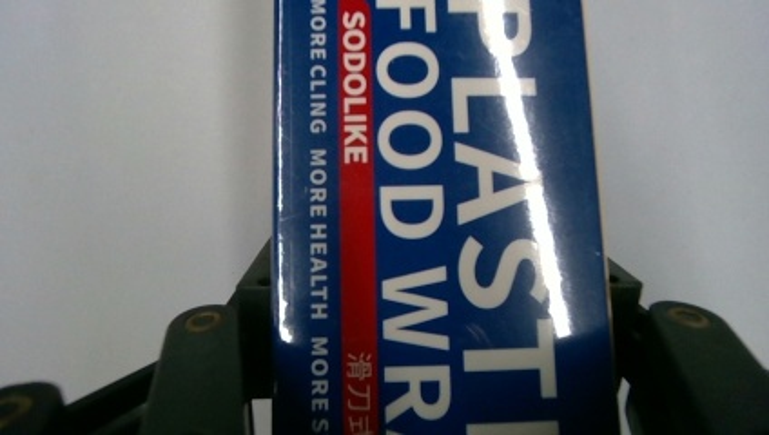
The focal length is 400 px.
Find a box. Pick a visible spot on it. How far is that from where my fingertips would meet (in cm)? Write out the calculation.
Where the fingertips would meet: at (415, 240), depth: about 11.2 cm
Box: at (441, 305), depth: about 5.2 cm
Ahead = object depth - fingertip depth = 5.2 - 11.2 = -6.0 cm
Right of the fingertips: about -0.1 cm
Down from the fingertips: about 0.5 cm
Distance = sqrt(ahead^2 + right^2 + down^2) = sqrt((-6.0)^2 + (-0.1)^2 + 0.5^2) = 6.0 cm
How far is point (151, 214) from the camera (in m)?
0.12
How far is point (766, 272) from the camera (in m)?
0.13
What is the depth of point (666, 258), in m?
0.12
